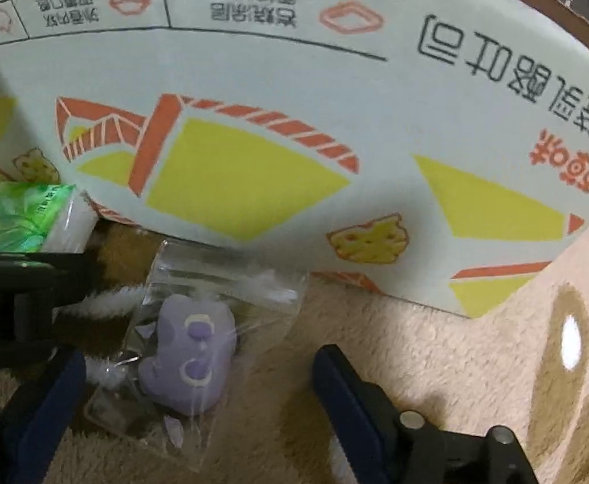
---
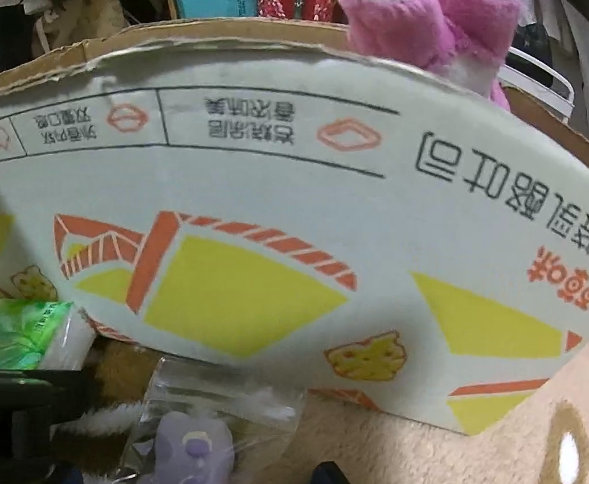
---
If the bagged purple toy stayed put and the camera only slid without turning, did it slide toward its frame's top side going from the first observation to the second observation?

yes

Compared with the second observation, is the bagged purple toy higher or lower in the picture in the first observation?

higher

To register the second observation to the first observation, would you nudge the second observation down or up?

up

